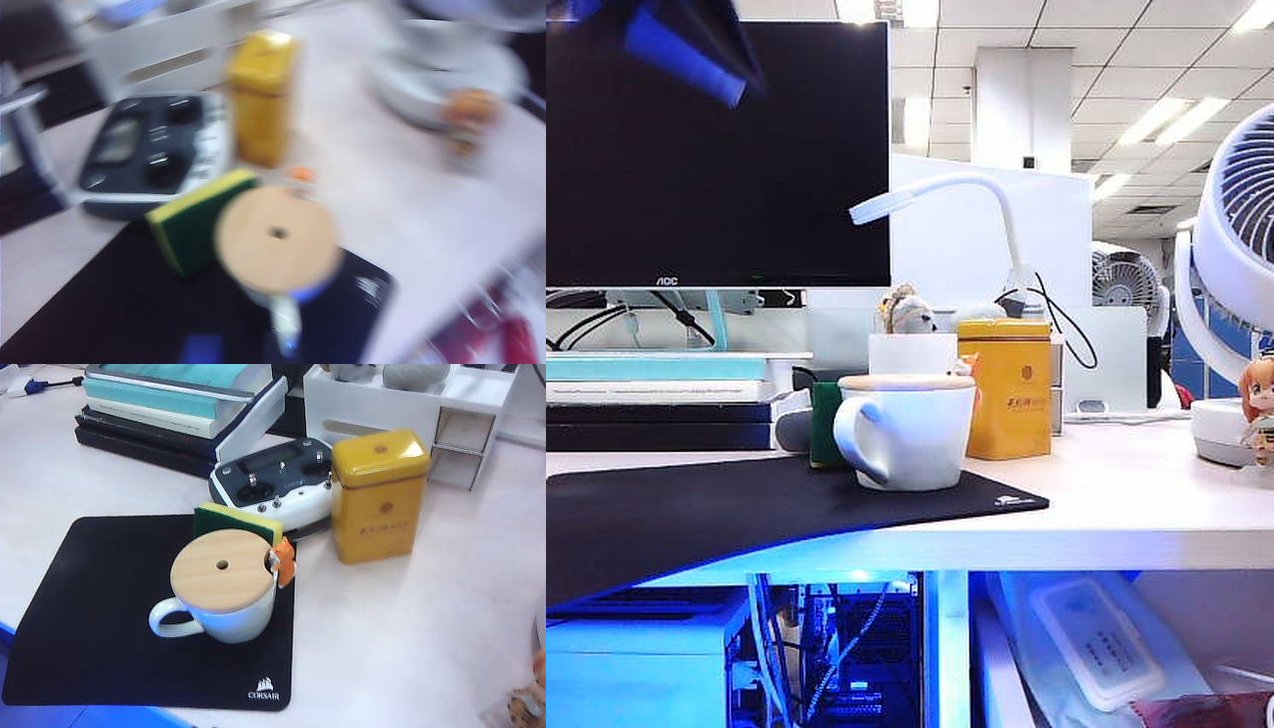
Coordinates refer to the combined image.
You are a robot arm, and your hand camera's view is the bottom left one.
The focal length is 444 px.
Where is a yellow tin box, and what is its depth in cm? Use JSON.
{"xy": [378, 495], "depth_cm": 44.2}
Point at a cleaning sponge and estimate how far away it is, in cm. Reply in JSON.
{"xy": [239, 525], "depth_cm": 48.4}
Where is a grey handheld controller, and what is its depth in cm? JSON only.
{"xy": [278, 483], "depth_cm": 54.3}
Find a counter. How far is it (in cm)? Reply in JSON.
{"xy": [395, 619], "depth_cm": 46.2}
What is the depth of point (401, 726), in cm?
39.1
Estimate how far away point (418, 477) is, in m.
0.432
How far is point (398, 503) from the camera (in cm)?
45.3
